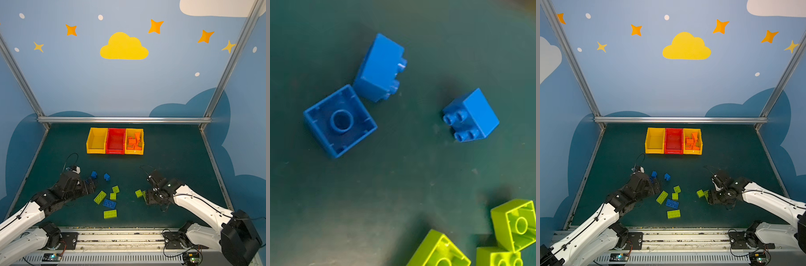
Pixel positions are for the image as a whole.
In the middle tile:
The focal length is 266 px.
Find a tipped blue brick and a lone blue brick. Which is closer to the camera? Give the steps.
Tipped blue brick: at (380, 67), depth ~ 16.9 cm
Lone blue brick: at (470, 114), depth ~ 19.7 cm
Depths: 16.9 < 19.7
Closer: tipped blue brick
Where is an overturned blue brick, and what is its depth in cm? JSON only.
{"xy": [339, 121], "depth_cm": 16.8}
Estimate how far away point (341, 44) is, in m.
0.190
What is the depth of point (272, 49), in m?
0.170
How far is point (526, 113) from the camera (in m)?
0.266
